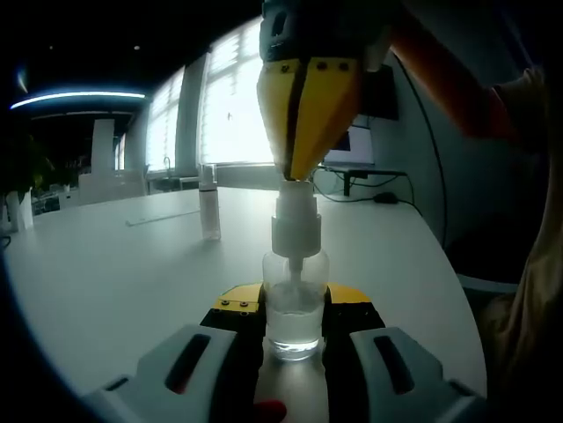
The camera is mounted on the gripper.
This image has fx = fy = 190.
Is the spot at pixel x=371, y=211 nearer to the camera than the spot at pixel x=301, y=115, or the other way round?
Should be the spot at pixel x=301, y=115.
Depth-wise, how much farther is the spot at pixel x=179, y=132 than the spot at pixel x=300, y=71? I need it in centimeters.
It's 223.6 centimeters deeper.
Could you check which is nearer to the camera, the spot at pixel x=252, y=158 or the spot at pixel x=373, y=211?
The spot at pixel x=373, y=211 is nearer.
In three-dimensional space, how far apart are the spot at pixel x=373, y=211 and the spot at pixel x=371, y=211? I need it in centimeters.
Roughly 0.6 centimeters.
